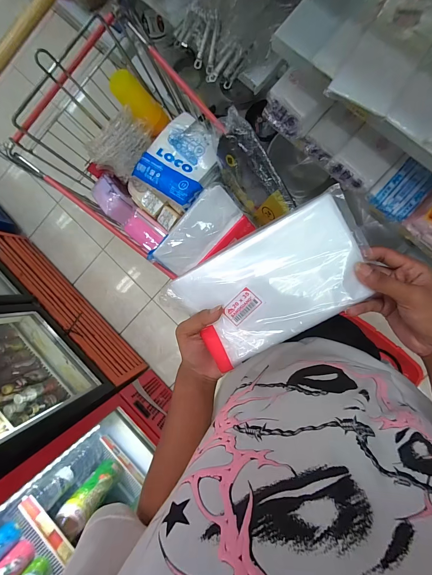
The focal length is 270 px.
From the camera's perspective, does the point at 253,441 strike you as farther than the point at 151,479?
No

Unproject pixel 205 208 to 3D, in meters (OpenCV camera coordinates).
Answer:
(-0.023, -0.178, 0.611)

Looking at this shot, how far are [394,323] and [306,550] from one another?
249 mm

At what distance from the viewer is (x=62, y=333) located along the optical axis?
3.803ft

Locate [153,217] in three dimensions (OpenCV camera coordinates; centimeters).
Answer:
(-16.4, -18.1, 71.1)

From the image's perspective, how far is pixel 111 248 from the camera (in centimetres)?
147.8

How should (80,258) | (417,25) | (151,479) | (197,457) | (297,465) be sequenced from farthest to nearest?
(80,258) → (417,25) → (151,479) → (197,457) → (297,465)

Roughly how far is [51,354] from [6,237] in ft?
2.36

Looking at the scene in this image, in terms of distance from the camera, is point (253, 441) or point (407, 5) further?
point (407, 5)

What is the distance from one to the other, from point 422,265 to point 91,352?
1.21 meters

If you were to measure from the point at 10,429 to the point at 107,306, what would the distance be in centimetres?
75.1

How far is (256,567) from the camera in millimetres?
167

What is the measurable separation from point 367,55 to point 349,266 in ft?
1.73

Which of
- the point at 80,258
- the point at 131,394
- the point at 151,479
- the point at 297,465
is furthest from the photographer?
the point at 80,258

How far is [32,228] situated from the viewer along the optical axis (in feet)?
5.08

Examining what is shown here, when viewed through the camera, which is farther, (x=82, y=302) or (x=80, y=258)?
(x=80, y=258)

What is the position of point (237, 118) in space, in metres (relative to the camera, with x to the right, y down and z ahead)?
(0.039, -0.304, 0.491)

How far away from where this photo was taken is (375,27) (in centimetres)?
54.9

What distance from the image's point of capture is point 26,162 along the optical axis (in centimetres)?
63.7

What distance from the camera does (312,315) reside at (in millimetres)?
326

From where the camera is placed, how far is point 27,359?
1.03 metres

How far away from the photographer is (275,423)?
0.944 ft

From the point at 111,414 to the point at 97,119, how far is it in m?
0.99
